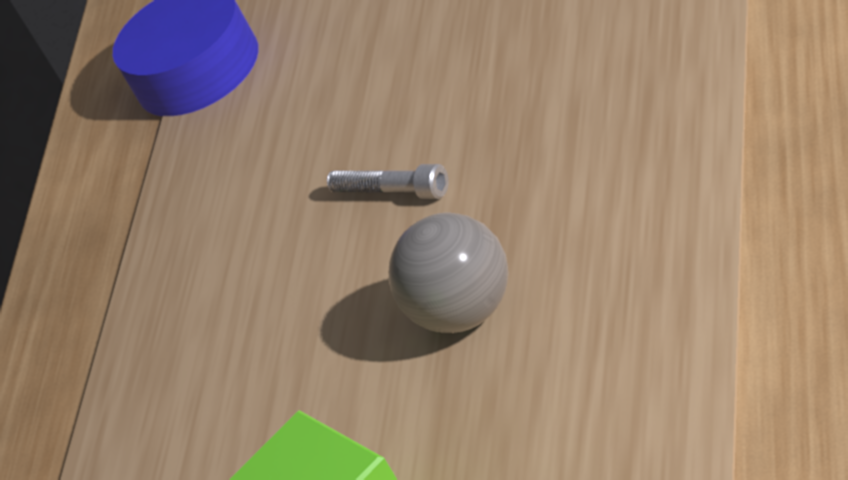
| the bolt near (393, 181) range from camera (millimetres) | 886 |
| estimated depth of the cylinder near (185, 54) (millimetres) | 971 |
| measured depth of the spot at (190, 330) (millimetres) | 884 |
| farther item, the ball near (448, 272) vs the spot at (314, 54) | spot at (314, 54) |
